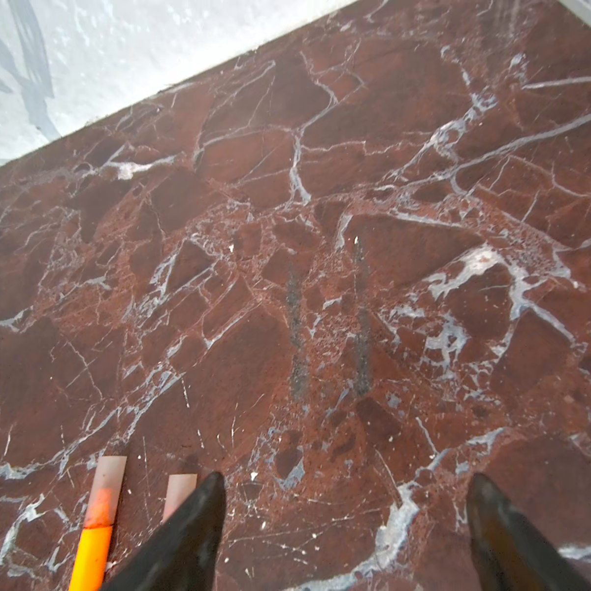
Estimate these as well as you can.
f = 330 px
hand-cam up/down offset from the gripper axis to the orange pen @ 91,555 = 12.2 centimeters down
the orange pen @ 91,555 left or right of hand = Left
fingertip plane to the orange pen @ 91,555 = 4.8 centimeters
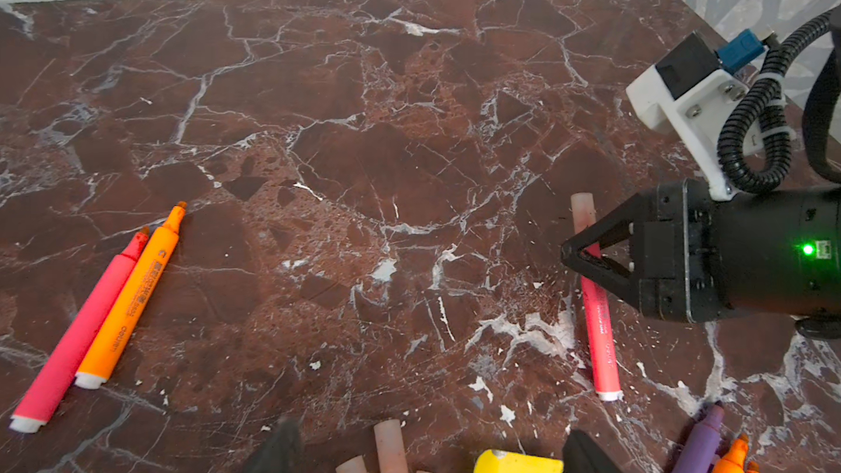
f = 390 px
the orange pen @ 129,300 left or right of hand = Left
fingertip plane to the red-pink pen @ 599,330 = 15.3 centimeters
